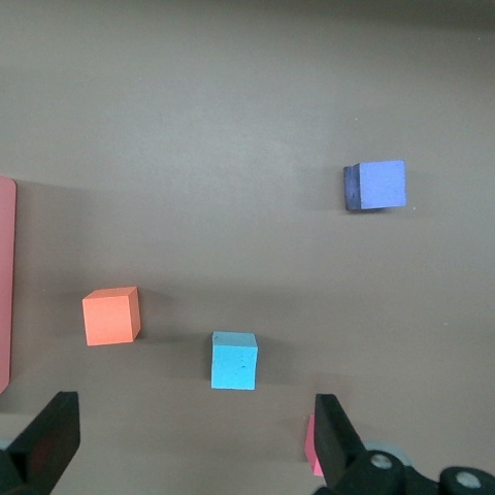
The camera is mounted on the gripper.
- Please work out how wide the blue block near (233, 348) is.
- 5.7 cm
